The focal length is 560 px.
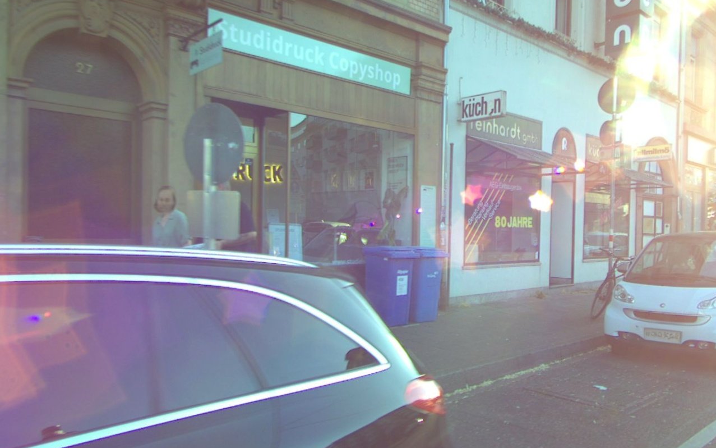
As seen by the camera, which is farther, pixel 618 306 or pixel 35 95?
pixel 618 306

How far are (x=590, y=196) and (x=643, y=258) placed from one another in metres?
8.42

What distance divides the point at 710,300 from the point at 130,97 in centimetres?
698

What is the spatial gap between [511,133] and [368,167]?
2.89 meters

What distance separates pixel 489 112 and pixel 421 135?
127 centimetres

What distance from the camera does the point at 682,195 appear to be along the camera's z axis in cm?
1756

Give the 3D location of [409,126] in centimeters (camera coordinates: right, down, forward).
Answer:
(80, -146, 883)

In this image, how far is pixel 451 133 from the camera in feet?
31.9

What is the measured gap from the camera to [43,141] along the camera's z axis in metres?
5.48

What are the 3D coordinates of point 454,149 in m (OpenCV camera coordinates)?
(1.63, -1.22, 9.67)

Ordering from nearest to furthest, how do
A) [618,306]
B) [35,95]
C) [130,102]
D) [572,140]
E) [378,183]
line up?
[35,95], [130,102], [618,306], [378,183], [572,140]

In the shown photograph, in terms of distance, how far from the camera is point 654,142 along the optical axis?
15.1 metres

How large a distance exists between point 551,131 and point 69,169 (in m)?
9.69

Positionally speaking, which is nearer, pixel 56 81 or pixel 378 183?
pixel 56 81

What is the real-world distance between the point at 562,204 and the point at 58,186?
11015 millimetres

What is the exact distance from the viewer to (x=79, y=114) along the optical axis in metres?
5.70

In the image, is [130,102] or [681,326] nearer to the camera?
[130,102]

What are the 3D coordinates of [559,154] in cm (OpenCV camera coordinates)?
(406, -136, 1164)

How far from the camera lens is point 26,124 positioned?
5.39 metres

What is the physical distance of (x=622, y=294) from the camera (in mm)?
7403

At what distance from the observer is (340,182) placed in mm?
10921

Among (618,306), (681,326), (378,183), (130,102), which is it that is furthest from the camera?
(378,183)

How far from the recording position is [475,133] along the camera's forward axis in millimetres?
10213
